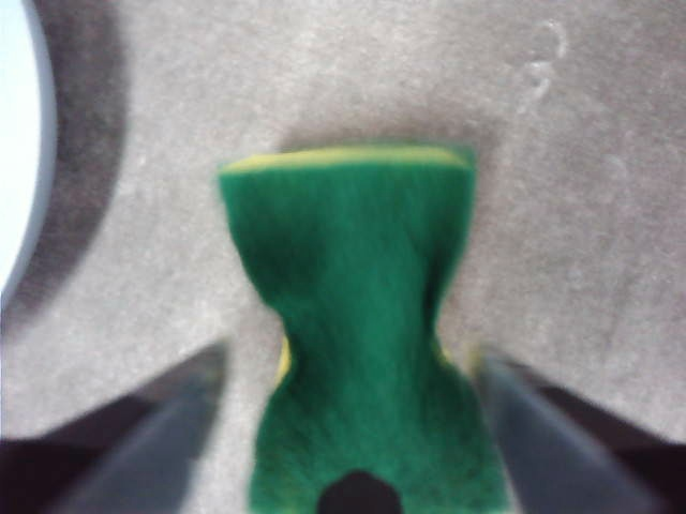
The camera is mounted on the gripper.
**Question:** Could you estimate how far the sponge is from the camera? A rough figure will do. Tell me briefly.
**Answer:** 0.12 meters.

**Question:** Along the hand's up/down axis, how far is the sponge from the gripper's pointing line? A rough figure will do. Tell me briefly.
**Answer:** 0.03 meters up in the wrist view.

